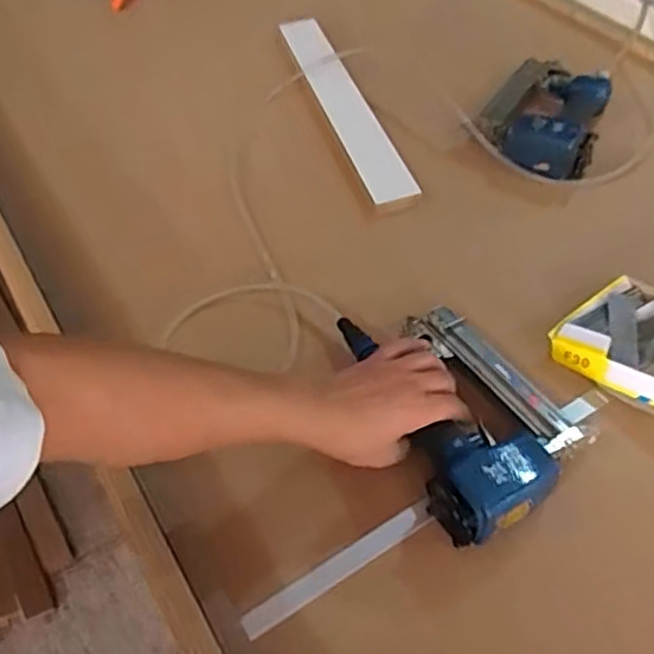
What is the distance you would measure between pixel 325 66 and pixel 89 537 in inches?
44.93

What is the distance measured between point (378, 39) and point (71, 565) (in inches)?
52.48

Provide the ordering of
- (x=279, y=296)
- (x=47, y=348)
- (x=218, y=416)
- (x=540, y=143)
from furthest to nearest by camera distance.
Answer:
(x=540, y=143), (x=279, y=296), (x=218, y=416), (x=47, y=348)

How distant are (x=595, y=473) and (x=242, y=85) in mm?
756

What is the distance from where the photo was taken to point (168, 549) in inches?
23.02

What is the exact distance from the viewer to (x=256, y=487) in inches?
25.59

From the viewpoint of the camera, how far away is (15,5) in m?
1.729

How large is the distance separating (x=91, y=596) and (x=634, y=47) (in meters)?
1.457

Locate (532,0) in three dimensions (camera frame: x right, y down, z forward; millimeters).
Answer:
(349, -555, 1180)

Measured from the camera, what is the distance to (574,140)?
85.9 cm

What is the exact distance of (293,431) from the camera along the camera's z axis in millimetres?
552

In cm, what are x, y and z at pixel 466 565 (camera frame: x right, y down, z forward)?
(11.9, 20.4, 59.4)

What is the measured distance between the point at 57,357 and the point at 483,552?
387 mm

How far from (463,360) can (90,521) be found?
1.181 metres

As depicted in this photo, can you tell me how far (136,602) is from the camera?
4.830 feet

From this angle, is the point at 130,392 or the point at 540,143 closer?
the point at 130,392

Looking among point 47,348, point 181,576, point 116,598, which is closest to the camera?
point 47,348

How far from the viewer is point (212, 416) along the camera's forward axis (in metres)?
0.508

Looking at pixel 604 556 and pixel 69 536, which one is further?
pixel 69 536

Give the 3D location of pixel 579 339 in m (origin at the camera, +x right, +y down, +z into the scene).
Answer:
(0.254, 0.012, 0.697)

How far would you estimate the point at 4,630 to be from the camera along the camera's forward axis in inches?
56.80

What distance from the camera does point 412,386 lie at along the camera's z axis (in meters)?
0.611

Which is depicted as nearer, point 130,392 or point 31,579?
point 130,392
